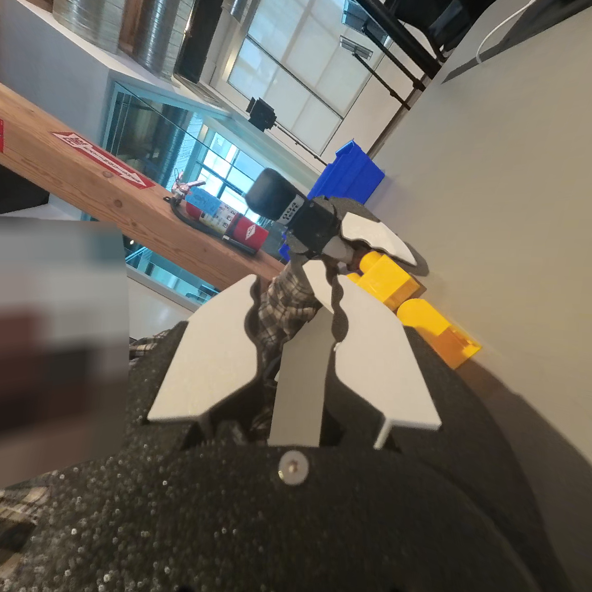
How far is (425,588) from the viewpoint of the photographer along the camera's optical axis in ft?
0.119

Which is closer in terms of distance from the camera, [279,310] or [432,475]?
[432,475]

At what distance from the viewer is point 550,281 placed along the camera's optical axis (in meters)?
0.148

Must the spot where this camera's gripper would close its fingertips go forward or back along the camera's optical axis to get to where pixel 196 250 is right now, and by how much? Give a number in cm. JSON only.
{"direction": "forward", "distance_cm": 77.2}

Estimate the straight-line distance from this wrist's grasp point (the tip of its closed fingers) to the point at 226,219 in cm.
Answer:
83.6

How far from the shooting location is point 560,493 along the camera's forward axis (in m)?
0.102

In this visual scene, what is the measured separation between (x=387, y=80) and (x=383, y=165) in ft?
15.689

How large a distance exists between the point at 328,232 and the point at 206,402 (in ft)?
0.836

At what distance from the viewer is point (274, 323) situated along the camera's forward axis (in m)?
0.494

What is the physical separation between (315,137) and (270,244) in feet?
8.140

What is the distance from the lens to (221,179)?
4.582 metres

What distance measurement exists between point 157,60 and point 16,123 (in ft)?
9.018

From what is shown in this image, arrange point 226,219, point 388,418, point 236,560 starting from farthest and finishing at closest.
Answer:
point 226,219, point 388,418, point 236,560

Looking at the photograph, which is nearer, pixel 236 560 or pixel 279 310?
pixel 236 560

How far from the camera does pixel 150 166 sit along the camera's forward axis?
3.877 m

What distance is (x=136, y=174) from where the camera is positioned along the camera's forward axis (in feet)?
3.013

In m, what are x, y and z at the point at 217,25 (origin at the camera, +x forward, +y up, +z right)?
(3.648, 3.974, -1.153)

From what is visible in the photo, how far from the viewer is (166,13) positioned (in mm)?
2389

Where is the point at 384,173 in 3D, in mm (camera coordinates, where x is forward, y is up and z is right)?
(535, 264, 191)

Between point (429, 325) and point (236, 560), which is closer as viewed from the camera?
point (236, 560)

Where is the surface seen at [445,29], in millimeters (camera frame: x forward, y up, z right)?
(1776, 1906, 1068)

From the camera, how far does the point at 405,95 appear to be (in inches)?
160.12

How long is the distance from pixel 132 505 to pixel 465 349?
18.5 centimetres

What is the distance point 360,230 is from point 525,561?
0.252 metres

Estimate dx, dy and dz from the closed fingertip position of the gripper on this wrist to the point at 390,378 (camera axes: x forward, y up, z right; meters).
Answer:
(-0.071, -0.033, 0.028)

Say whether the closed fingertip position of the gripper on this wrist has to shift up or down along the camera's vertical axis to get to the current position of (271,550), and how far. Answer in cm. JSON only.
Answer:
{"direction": "down", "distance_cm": 5.0}

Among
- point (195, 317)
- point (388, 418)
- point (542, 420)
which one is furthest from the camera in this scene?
point (542, 420)
